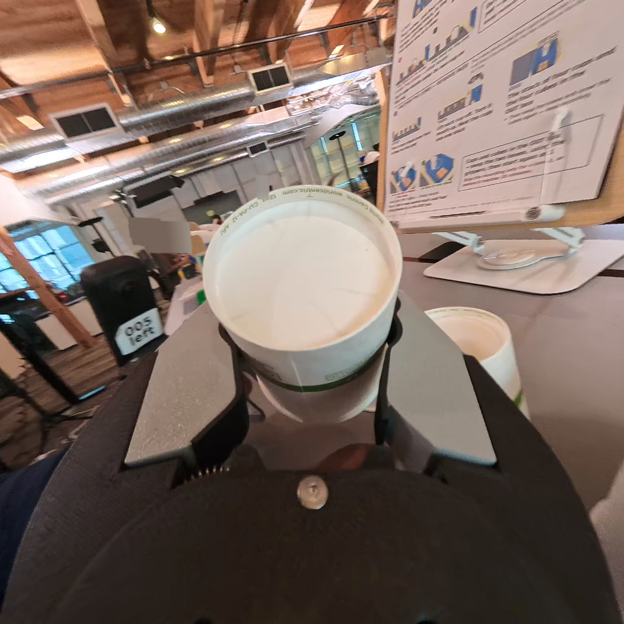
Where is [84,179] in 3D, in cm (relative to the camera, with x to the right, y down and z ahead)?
(-422.5, -246.1, 486.6)

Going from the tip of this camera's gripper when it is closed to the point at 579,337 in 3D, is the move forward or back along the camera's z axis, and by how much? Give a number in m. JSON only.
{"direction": "forward", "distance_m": 0.096}

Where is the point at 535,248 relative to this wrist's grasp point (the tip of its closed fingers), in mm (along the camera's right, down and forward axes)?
(361, -88, 269)

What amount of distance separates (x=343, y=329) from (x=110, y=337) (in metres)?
0.222

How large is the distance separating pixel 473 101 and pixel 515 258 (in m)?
0.225

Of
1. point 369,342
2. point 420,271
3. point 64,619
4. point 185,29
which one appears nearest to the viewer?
point 64,619

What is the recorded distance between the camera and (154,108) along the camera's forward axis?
3.642 m

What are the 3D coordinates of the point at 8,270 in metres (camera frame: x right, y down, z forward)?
(-5.341, -0.723, 4.603)

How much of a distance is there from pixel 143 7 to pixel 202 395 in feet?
15.985

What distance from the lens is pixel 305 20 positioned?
421.0 centimetres

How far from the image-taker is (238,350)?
9.5 centimetres

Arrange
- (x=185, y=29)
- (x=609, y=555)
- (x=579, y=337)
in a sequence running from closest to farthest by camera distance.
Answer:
(x=609, y=555) → (x=579, y=337) → (x=185, y=29)

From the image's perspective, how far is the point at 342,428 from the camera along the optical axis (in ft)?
0.836

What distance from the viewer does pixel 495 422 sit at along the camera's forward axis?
6.7cm

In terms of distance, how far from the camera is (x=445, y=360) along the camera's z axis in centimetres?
8.6

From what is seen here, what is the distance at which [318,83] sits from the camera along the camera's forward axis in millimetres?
4587

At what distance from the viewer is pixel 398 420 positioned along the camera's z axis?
0.068 meters

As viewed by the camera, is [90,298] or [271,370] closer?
[271,370]

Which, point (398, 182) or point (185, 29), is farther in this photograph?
point (185, 29)

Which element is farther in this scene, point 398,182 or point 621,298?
point 398,182

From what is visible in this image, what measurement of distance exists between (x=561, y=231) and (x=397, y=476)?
1.416 feet

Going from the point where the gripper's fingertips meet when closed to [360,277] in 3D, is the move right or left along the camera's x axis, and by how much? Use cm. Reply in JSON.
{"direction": "right", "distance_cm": 1.7}

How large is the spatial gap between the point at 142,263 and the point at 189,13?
5.001 metres

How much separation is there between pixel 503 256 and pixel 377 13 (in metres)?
6.407

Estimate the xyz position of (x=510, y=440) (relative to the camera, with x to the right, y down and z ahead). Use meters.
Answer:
(0.048, 0.031, 0.063)

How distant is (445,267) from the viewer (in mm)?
481

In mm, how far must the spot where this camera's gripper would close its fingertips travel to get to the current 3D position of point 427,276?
395
